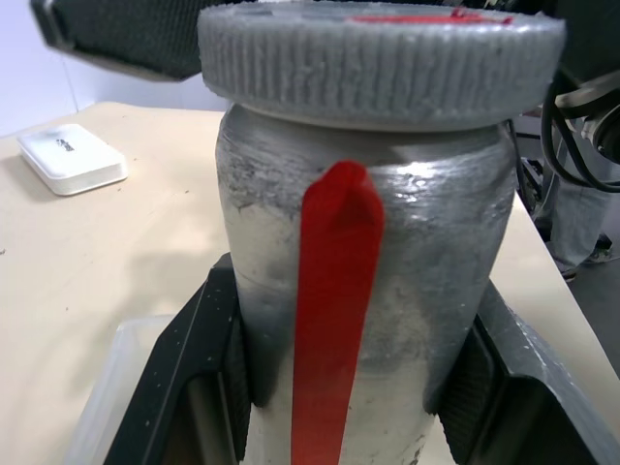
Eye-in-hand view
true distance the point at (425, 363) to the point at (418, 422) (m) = 0.02
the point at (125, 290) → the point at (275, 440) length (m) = 0.27
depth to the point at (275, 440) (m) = 0.07
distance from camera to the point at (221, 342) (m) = 0.06
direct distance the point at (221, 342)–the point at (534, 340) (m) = 0.05
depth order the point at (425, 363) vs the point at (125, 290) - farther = point at (125, 290)
